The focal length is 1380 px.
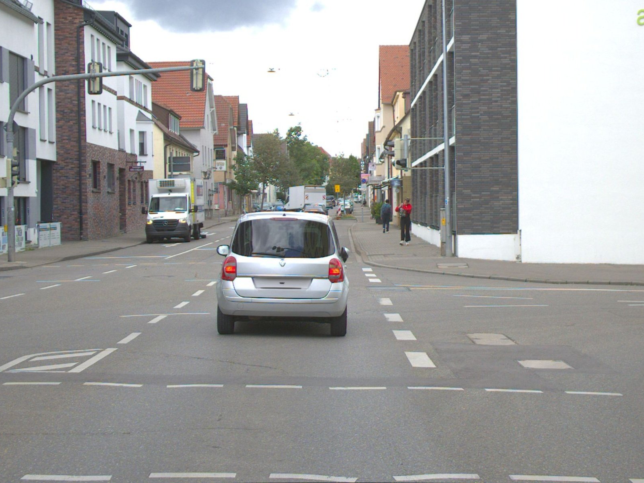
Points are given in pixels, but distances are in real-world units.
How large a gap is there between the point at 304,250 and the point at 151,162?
62112mm

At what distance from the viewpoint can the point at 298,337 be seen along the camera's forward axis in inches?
694

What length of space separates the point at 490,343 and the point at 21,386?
22.0ft

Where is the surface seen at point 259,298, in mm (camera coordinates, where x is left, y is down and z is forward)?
(754, 686, 16619)

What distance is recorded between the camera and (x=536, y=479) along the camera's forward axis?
8158 millimetres

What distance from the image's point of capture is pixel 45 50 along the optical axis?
56.6 m

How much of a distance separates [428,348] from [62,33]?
1864 inches

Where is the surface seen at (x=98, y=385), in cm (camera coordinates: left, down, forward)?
(200, 128, 1238)

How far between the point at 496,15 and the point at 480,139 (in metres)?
3.52

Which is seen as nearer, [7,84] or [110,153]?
[7,84]

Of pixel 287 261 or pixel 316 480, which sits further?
pixel 287 261

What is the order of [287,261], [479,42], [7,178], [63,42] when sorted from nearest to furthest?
1. [287,261]
2. [479,42]
3. [7,178]
4. [63,42]

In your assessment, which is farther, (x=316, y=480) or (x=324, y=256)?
(x=324, y=256)

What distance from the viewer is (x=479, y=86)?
129 ft

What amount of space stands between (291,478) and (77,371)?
584 centimetres

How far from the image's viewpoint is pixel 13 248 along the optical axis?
45.6m

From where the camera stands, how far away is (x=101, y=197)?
6144 cm

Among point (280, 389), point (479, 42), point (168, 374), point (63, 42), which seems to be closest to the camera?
point (280, 389)

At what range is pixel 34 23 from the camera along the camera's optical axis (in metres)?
54.8

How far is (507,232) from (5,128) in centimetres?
2019

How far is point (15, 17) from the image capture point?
169ft

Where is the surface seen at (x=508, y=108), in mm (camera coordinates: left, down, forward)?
(-5298, -3753, 39221)

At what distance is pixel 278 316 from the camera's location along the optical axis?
16598mm
